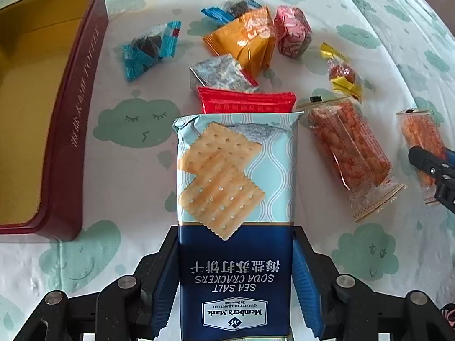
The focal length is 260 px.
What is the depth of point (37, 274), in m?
0.126
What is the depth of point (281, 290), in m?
0.100
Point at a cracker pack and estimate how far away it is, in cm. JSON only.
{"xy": [237, 160], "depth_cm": 10.8}
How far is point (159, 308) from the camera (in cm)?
7.3
